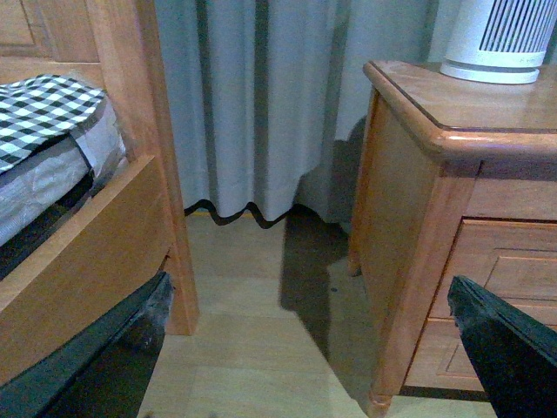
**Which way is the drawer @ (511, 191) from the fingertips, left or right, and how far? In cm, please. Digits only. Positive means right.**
+21.9

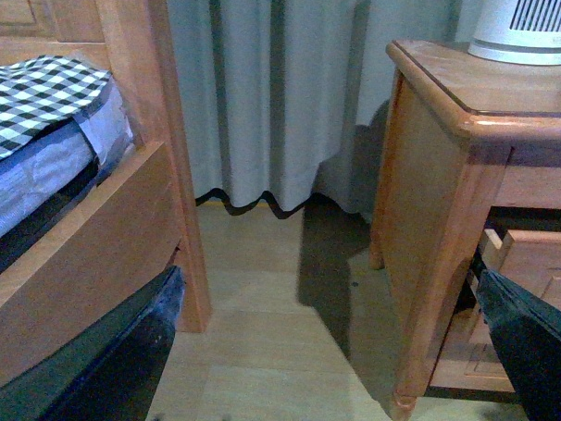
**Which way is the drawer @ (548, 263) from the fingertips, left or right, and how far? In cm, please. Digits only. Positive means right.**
+24.7

